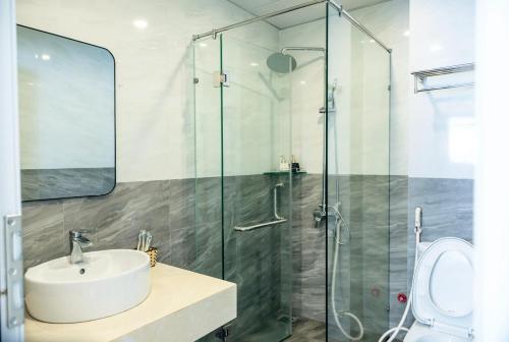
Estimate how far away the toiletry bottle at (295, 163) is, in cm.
283.2
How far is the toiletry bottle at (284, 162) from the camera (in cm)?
245.1
